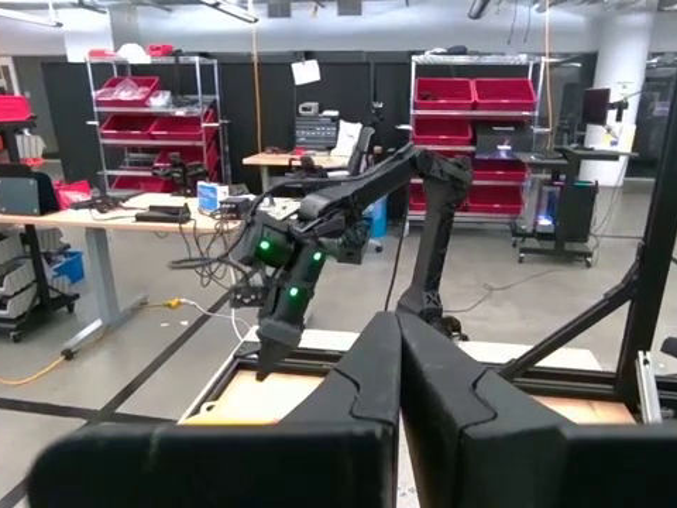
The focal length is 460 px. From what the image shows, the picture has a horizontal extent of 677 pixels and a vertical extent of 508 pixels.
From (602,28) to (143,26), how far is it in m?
4.81

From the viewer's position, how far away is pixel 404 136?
4663 millimetres

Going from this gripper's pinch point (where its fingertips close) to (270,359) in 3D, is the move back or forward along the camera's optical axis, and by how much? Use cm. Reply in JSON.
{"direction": "forward", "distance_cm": 54.4}

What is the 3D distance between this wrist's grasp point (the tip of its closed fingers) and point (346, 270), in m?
3.71

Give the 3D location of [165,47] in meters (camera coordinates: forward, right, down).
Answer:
(4.685, -1.748, -2.094)

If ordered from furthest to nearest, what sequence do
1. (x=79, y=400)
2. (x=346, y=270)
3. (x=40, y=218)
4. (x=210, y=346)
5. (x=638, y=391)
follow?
(x=346, y=270) > (x=210, y=346) > (x=40, y=218) > (x=79, y=400) > (x=638, y=391)

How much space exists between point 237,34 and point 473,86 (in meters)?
2.58

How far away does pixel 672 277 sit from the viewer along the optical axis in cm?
353.3

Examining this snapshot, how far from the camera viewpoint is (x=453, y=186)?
2.500ft

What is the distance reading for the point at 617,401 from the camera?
2.586 ft

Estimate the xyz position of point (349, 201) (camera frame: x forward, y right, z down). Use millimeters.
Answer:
(665, 16, -77)

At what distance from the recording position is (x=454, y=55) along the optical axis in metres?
4.38

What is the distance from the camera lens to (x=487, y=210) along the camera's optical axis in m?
4.38

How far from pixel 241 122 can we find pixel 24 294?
9.363 ft

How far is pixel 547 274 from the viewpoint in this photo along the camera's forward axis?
365.9 cm

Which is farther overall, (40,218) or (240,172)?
(240,172)

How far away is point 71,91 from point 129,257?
7.175ft

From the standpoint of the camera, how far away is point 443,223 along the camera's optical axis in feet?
2.58

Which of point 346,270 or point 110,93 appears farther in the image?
point 110,93

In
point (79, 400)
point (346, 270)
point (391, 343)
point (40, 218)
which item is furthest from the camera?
point (346, 270)

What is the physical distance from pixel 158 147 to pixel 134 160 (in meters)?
0.30

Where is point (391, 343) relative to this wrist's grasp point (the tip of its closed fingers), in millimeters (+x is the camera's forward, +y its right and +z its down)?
(-22, -4, -3)

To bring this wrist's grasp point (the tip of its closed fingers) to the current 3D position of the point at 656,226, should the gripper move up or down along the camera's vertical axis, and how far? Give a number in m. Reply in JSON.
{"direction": "up", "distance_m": 0.063}

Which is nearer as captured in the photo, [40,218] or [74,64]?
[40,218]

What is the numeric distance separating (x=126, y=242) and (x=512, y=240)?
3.76 meters

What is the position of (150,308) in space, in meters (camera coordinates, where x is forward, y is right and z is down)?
(3.160, -1.285, 0.372)

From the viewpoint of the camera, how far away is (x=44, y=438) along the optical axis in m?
1.95
